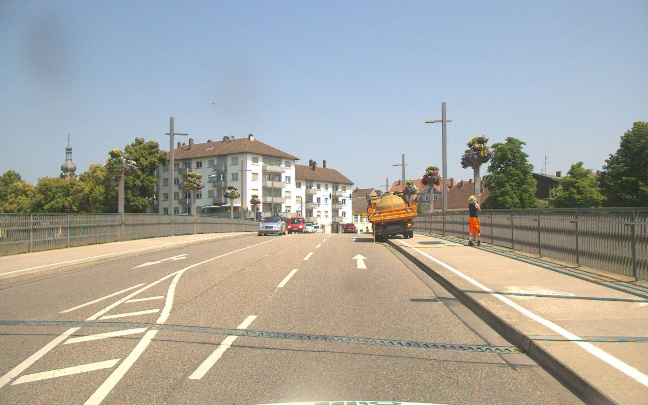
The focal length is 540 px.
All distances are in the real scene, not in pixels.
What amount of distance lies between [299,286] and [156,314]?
3.57 m

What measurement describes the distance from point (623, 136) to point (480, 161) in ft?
221

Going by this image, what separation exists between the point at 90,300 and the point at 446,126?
23540 mm

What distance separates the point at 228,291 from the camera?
10.3 m

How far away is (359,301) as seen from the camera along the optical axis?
30.3ft

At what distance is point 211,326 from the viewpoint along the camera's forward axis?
716 cm

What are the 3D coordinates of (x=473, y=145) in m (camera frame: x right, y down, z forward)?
(5.72, -2.02, 21.66)

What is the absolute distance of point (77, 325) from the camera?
716 cm

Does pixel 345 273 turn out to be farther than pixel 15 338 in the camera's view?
Yes

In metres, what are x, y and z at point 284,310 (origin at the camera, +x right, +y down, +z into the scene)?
(-0.69, 1.63, 8.39)

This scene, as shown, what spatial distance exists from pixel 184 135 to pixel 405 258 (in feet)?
66.1

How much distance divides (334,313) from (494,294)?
283cm

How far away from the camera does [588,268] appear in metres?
12.2

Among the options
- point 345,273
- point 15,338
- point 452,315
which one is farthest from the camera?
point 345,273

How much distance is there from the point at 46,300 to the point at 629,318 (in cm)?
926

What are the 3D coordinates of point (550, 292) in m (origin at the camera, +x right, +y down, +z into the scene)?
(3.70, 1.48, 9.08)

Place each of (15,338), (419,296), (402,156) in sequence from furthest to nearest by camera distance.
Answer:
(402,156) → (419,296) → (15,338)

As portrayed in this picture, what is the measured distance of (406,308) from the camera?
862cm

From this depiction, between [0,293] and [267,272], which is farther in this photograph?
[267,272]

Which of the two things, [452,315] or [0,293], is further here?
[0,293]

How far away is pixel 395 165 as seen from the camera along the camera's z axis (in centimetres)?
5222

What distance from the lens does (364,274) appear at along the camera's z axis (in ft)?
43.2

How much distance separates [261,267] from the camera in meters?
14.7
